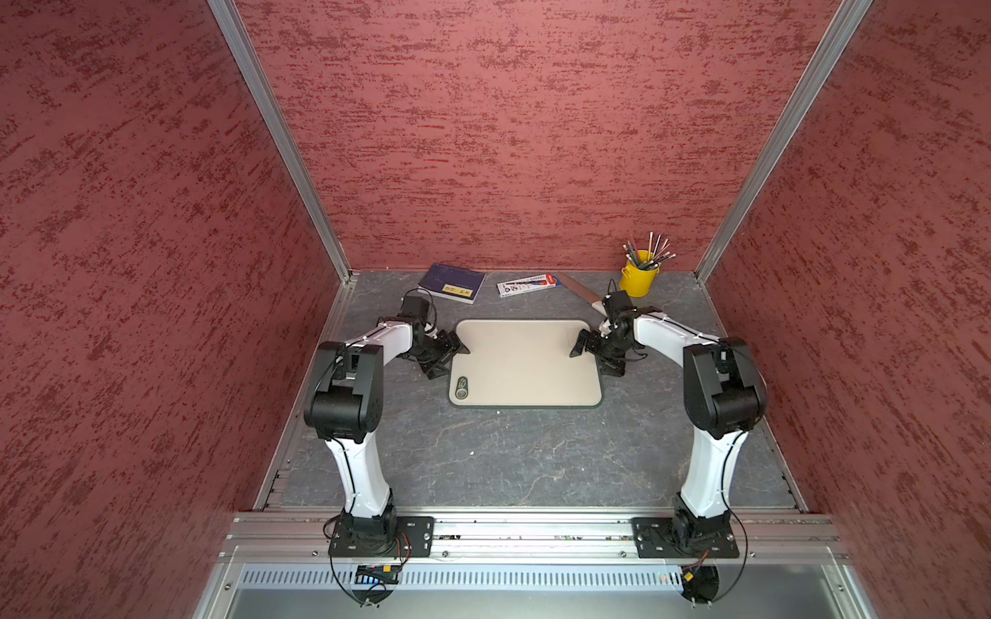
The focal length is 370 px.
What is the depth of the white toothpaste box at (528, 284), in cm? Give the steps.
Edges: (497, 291), (558, 278)
True size: about 20.5 cm
Apparent size = sqrt((558 - 497)^2 + (291 - 278)^2) = 62 px
Distance from the camera = focal length * true size / apparent size = 370 * 20.5 / 62 = 122.3 cm
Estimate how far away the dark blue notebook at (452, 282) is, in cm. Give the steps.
Edges: (425, 275), (480, 289)
True size: about 18.6 cm
Apparent size = sqrt((480 - 425)^2 + (289 - 275)^2) = 57 px
Distance from the camera = focal length * true size / apparent size = 370 * 18.6 / 57 = 120.7 cm
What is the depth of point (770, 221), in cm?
96.3
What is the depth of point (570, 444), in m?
0.879
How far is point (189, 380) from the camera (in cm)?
65.9
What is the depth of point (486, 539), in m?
0.771
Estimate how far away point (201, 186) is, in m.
0.685
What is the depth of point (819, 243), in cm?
80.8
